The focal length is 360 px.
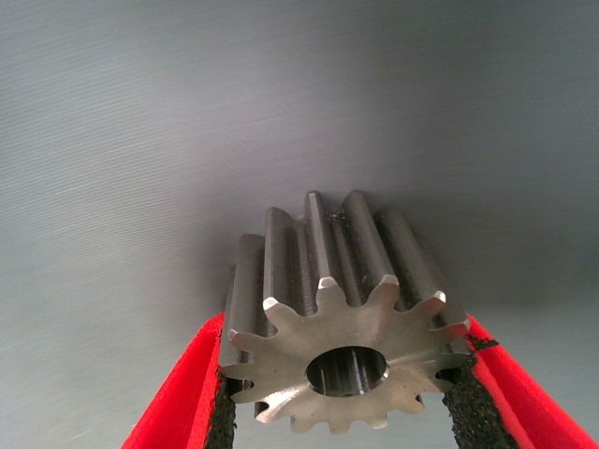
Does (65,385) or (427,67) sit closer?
(427,67)

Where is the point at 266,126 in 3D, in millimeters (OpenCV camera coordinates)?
(-8, -19, 74)

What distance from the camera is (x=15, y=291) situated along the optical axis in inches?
3.49

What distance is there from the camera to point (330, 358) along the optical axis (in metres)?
0.079

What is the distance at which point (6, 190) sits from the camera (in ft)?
0.243

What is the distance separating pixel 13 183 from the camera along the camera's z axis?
0.074 metres

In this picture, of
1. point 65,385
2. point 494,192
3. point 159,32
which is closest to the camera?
point 159,32

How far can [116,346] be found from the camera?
0.103 metres

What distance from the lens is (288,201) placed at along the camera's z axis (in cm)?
8.3

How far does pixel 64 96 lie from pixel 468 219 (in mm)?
92

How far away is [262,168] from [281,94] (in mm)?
16

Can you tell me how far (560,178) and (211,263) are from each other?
8.8cm

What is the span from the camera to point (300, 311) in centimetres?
6.3

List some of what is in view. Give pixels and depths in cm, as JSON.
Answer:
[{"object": "larger gear", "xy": [337, 280], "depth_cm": 6.0}]

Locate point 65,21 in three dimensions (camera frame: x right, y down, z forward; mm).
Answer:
(-42, -34, 62)

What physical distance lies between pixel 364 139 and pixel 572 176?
53 millimetres

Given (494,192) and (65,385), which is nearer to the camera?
(494,192)

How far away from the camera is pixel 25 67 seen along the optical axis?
0.211 feet
